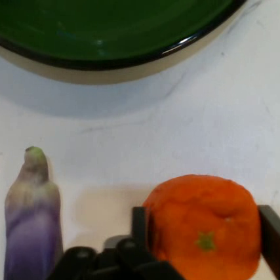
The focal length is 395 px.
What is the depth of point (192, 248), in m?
0.160
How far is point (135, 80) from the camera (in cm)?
25.2
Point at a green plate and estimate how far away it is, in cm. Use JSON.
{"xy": [95, 33], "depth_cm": 25.1}
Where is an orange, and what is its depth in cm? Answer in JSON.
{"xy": [204, 231], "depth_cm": 16.1}
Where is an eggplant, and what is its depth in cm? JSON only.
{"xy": [31, 226], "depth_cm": 21.8}
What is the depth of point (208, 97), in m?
0.246
